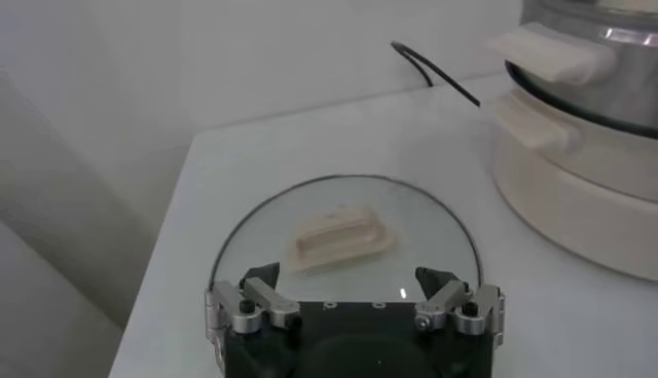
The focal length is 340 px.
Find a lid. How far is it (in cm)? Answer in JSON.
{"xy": [368, 220], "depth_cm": 32.1}
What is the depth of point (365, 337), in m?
0.14
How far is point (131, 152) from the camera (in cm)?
61.7
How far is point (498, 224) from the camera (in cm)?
36.8
